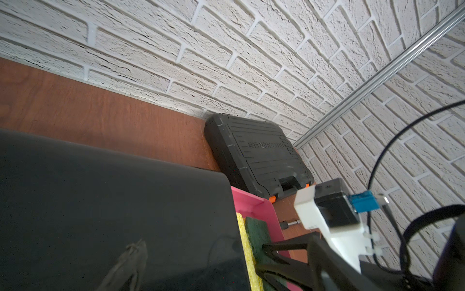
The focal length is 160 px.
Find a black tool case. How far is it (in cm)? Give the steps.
Pixel: (257, 153)
Endpoints: (225, 114), (285, 198)
Size in the image = sqrt((285 - 225)**2 + (198 - 114)**2) = 103 px
True size ~ 28.0 cm
Distance from the camera = focal length * true size / size in the image = 160 * 28.0 / 103 = 43.5 cm
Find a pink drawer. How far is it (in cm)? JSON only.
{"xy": [253, 204], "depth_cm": 29.9}
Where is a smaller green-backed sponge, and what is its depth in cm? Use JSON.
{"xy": [257, 232], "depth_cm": 26.0}
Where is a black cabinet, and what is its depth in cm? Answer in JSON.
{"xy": [113, 201], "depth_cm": 12.1}
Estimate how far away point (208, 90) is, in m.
0.51
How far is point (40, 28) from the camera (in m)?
0.31
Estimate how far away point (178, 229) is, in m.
0.14
